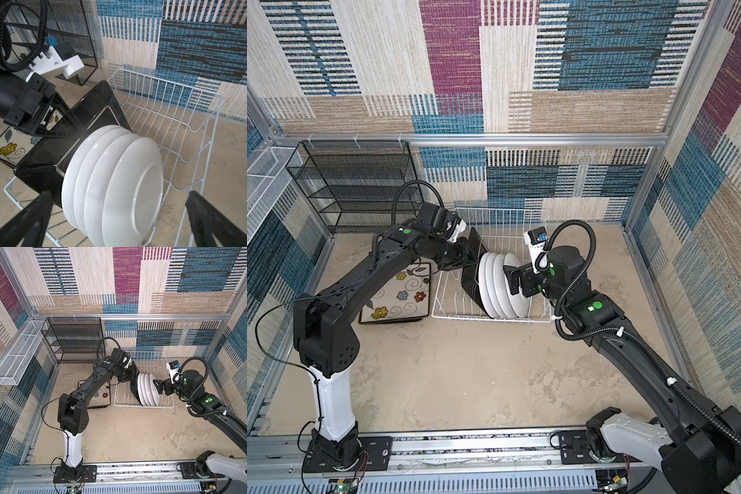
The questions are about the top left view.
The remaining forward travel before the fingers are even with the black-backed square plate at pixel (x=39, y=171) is 8.8 cm.
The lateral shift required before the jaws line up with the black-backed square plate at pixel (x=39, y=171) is 11.2 cm to the left.
